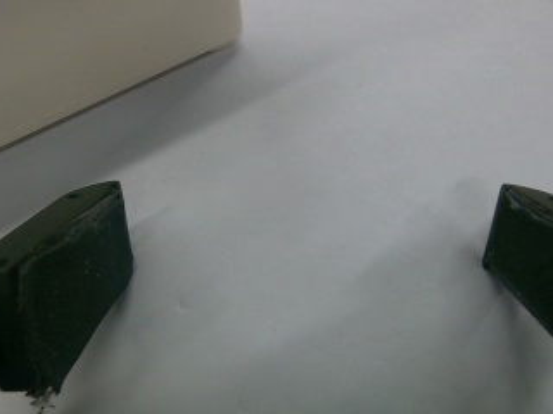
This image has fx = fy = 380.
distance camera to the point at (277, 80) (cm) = 12.4
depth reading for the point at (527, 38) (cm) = 13.4
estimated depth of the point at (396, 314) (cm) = 9.2
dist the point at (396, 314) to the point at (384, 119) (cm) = 6.0
